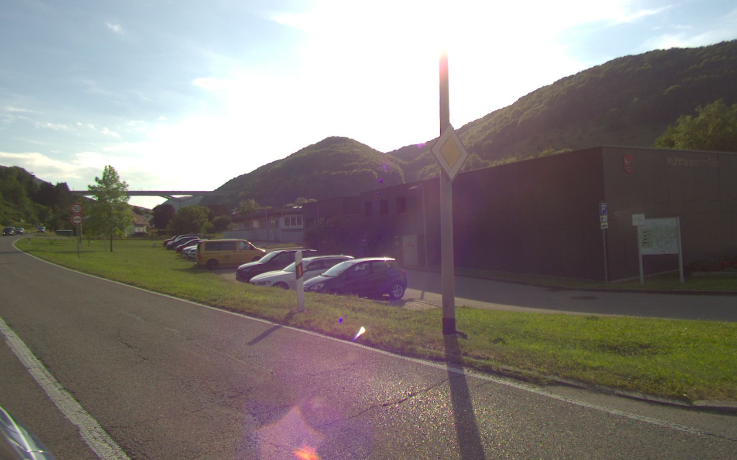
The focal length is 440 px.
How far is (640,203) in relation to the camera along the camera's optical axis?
64.0 ft

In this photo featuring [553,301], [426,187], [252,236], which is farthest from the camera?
[252,236]

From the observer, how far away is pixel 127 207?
135ft

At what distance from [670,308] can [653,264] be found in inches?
397

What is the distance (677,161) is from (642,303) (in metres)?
12.6

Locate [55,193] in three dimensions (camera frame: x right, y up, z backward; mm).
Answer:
(-17423, 1951, -24037)

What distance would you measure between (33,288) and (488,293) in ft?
47.4

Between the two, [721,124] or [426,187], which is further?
[721,124]

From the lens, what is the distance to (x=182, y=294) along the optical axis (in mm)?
10214

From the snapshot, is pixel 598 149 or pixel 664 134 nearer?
pixel 598 149

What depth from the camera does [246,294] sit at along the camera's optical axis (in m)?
12.7

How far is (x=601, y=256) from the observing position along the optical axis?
18.7 metres

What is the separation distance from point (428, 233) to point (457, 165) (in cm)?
2337

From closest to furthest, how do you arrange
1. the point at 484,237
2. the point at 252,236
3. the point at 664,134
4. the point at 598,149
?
the point at 598,149, the point at 484,237, the point at 664,134, the point at 252,236

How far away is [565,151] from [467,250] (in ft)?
27.5

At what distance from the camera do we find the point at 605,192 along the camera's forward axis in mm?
18439

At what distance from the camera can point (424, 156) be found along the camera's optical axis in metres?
6.04

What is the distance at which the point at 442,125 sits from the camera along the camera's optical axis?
601 cm

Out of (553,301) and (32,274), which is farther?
(32,274)

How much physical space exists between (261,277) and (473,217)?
13538mm

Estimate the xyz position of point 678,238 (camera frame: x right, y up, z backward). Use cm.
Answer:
(1106, -29, -1564)

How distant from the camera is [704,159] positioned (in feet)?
73.7

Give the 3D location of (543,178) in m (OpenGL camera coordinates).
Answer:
(8.47, 2.42, -20.99)
